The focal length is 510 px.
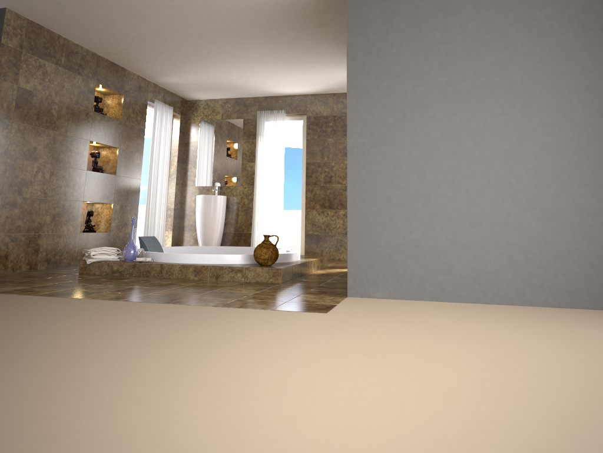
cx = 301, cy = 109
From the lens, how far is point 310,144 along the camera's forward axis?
25.8 feet

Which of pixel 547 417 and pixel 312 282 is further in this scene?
pixel 312 282

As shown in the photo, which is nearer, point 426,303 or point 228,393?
point 228,393

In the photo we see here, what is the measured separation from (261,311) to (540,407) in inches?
70.6

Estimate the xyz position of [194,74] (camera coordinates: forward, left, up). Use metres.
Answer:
(7.05, 1.49, 0.49)

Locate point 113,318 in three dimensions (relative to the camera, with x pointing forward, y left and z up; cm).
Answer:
(263, 97, -108)

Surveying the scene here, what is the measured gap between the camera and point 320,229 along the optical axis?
24.7ft

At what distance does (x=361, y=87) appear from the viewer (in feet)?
12.7

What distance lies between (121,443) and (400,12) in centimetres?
337

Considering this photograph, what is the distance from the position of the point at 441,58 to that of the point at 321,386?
2702mm

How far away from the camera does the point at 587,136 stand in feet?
11.2

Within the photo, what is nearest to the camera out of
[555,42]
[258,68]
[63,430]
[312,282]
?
[63,430]

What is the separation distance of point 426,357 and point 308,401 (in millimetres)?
706

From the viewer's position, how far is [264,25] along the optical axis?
528 cm

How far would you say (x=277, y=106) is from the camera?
813cm

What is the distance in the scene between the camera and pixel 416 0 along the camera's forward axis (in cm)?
392

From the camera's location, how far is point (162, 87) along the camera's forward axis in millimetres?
7755

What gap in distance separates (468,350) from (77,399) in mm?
1470

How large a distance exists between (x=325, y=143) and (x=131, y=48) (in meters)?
3.21

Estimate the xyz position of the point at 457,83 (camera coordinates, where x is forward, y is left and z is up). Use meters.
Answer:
(3.71, -1.13, 0.19)

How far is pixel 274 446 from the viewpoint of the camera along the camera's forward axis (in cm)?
115

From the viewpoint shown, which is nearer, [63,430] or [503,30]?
[63,430]

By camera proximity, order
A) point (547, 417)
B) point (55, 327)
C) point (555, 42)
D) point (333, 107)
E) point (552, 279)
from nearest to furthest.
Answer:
point (547, 417)
point (55, 327)
point (552, 279)
point (555, 42)
point (333, 107)
